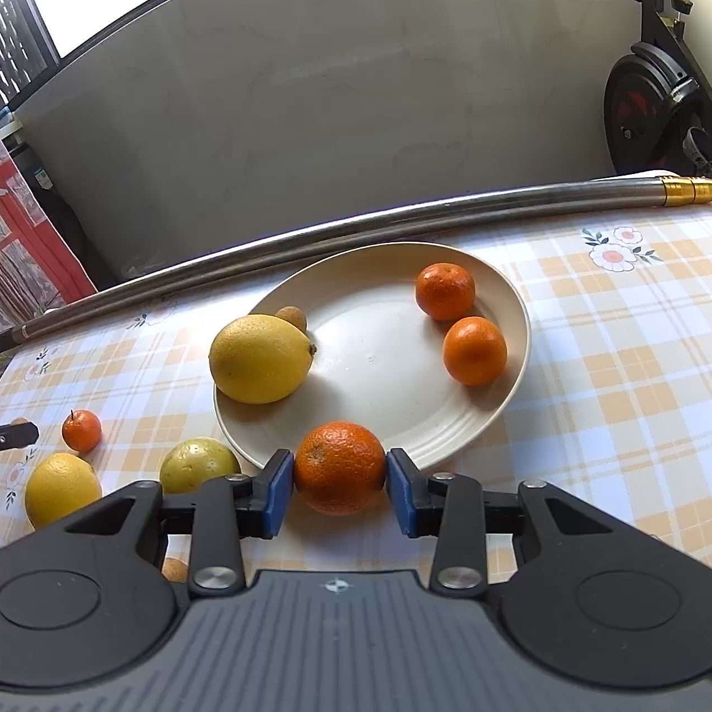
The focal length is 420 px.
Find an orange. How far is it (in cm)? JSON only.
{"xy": [340, 459], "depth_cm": 12.7}
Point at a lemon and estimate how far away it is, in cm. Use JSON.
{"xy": [63, 482], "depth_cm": 21.4}
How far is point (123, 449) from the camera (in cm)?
28.1
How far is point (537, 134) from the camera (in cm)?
108.9
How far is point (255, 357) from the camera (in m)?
0.229
